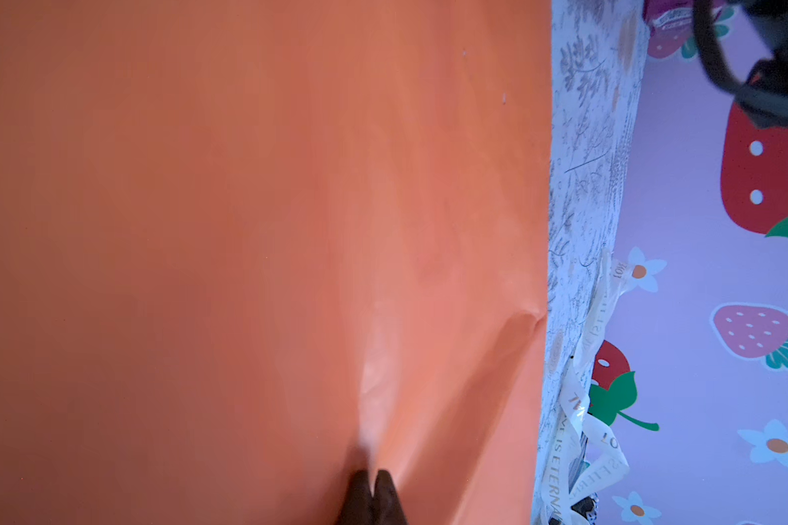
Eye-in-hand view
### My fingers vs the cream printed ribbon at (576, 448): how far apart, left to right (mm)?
211 mm to the right

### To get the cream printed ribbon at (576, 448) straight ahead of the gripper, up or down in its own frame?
down

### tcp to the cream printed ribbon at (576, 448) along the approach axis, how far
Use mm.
174 mm

